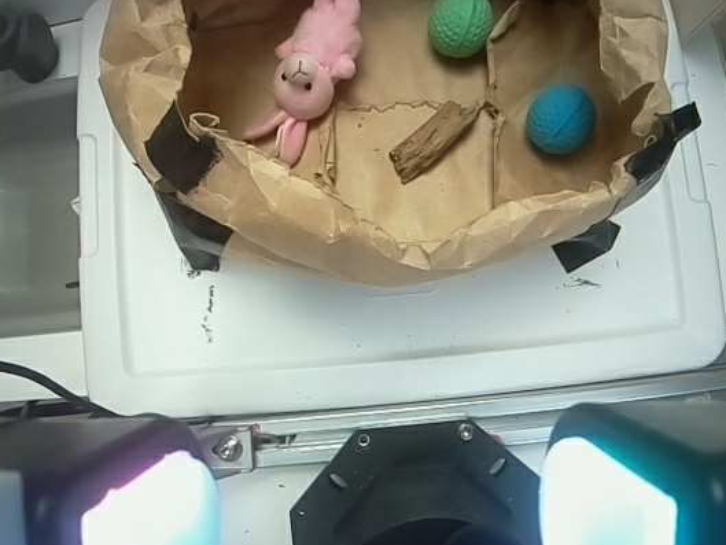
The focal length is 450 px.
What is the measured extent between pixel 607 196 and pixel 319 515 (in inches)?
8.68

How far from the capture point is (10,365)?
28.8 cm

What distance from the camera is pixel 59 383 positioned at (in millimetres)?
286

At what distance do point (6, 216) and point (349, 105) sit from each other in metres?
0.30

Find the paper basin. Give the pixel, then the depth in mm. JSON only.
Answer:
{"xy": [357, 239], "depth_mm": 158}

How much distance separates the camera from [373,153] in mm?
291

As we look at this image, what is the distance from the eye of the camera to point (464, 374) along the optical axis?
10.78 inches

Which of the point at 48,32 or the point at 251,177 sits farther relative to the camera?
the point at 48,32

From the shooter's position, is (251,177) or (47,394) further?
(47,394)

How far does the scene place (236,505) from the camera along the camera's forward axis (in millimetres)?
276

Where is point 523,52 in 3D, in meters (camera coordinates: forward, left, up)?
(0.289, -0.104, 0.142)

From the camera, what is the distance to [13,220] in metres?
0.36

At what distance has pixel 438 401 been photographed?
0.895 ft

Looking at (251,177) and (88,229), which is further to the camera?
(88,229)

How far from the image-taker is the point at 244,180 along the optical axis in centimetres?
16.9

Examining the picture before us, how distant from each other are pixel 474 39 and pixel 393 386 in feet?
0.71

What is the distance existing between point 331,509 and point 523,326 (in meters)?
0.16

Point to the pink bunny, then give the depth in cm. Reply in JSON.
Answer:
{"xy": [309, 65], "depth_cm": 25.8}

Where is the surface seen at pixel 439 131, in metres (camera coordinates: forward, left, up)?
(0.279, -0.047, 0.087)
